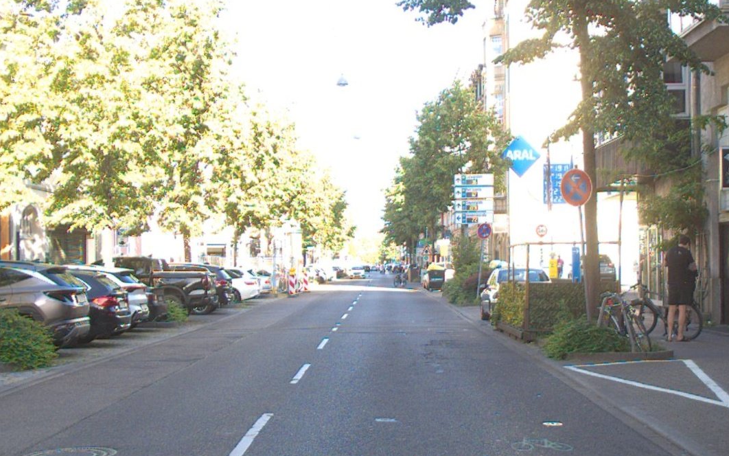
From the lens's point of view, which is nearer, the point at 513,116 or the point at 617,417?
the point at 617,417

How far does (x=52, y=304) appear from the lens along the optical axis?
62.8ft

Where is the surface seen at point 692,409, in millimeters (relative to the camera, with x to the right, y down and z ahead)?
(3422, 1804, 11417)

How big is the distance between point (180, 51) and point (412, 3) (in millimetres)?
12499

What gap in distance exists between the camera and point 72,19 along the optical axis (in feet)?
105

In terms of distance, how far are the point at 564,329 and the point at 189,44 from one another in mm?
14613

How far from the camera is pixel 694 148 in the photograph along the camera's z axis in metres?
24.6

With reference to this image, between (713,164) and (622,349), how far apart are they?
909cm

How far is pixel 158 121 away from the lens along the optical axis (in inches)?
1095

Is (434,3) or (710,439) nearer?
(710,439)

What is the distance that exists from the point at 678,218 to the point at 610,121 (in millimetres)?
10021

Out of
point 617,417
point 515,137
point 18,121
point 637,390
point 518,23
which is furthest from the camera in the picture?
point 515,137

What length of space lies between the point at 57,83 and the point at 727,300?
17336 mm

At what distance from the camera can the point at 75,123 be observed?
28779 millimetres

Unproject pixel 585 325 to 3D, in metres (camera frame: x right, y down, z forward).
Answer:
(3.59, 1.51, 17.81)

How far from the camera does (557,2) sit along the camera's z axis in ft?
53.4

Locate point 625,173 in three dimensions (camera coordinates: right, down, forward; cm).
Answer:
(616, -122, 2602)

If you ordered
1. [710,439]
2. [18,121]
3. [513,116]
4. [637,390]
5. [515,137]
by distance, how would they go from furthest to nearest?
[513,116] > [515,137] > [18,121] > [637,390] > [710,439]

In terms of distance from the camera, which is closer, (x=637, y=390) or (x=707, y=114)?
(x=637, y=390)

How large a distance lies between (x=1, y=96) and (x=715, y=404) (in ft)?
71.8

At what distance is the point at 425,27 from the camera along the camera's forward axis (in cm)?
1892

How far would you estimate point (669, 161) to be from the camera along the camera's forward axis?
83.9 feet

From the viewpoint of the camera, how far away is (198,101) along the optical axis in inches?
1163
